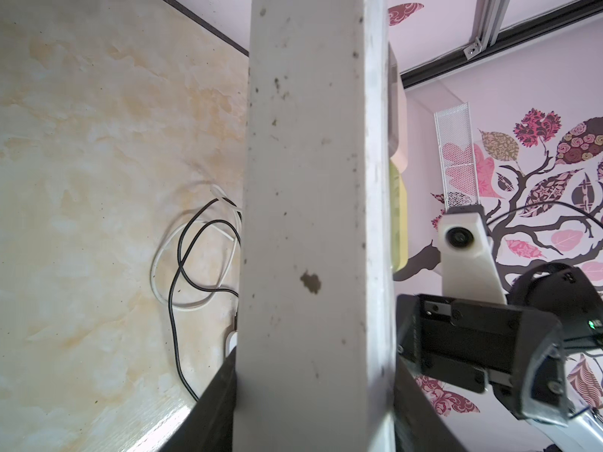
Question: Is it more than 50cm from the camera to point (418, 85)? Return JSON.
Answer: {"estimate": true}

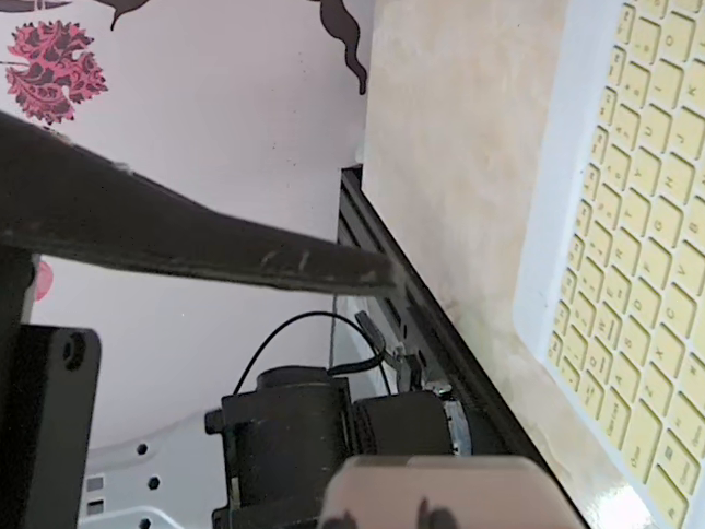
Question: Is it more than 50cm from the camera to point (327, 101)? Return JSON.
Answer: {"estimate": true}

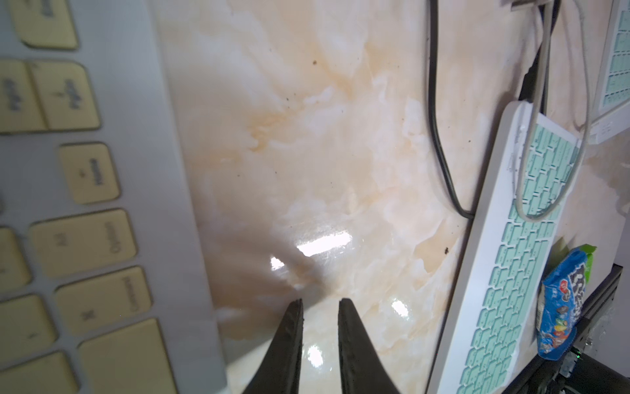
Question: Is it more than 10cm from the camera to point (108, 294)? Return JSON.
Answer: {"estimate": false}

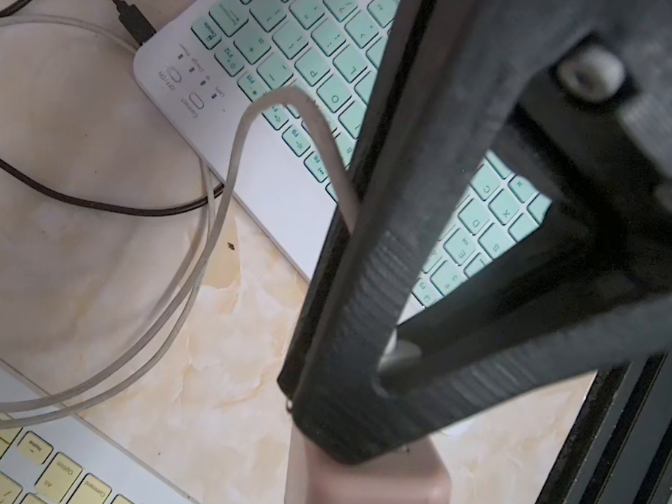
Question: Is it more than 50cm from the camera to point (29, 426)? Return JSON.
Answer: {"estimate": false}

